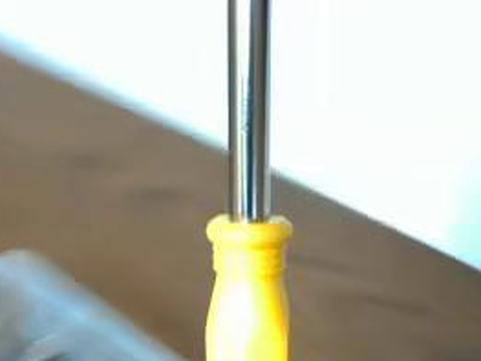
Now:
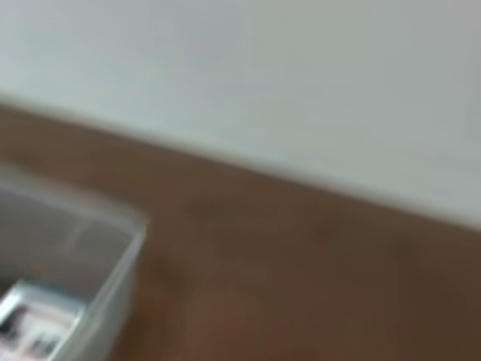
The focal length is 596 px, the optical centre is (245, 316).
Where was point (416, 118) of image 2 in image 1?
out of view
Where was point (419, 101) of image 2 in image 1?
out of view
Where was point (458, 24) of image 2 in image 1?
out of view
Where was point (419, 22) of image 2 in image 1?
out of view
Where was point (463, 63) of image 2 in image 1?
out of view
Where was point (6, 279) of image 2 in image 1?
out of view
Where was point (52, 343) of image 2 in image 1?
out of view
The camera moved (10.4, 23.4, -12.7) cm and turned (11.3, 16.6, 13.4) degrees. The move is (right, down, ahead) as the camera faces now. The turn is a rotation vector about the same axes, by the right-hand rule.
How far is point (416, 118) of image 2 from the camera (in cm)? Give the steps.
In image 1: out of view, so can't triangulate
Depth by eye ≈ 63.1 cm
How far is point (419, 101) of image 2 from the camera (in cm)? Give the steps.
In image 1: out of view, so can't triangulate
Depth by eye ≈ 61.8 cm
